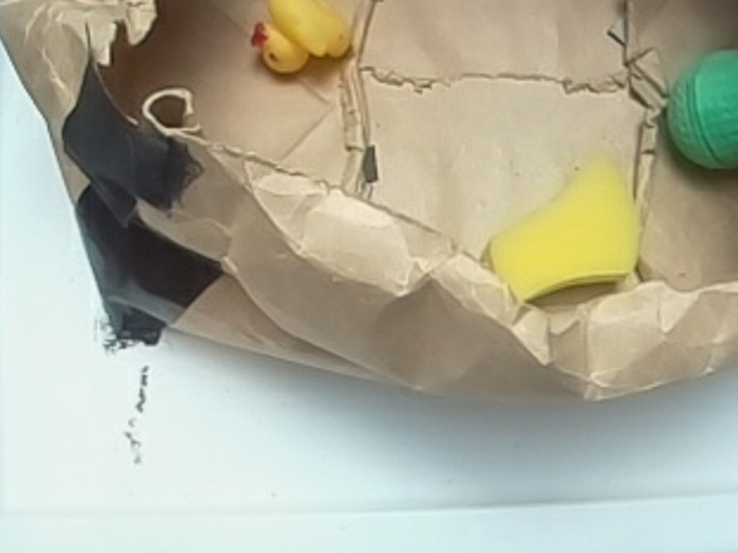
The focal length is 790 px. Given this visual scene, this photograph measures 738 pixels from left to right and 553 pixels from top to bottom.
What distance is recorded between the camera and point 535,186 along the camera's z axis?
30.0cm

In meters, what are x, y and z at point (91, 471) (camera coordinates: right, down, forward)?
(-0.103, 0.071, 0.283)

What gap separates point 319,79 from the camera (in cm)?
31.2

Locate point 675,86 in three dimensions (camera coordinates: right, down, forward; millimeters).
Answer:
(110, -69, 287)

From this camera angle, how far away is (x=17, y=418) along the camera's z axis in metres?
0.287

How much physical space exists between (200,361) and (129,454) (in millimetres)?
43

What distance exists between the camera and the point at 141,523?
0.913 feet

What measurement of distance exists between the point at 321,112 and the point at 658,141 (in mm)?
128

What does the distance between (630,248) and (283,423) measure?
13.9 cm

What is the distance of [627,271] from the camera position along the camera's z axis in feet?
0.906

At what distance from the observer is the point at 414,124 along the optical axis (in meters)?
0.307

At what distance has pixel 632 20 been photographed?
1.016 feet

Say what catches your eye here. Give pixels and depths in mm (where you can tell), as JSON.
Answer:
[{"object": "white plastic lid", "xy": [485, 487], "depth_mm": 279}, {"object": "paper bowl", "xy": [364, 307]}, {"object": "green sponge", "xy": [727, 107], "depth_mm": 271}, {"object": "yellow rubber duck", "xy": [295, 27], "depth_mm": 301}, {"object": "yellow sponge", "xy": [577, 238], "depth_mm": 275}]

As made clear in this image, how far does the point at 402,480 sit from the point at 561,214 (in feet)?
0.363

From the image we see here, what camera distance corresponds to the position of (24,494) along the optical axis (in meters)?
0.281
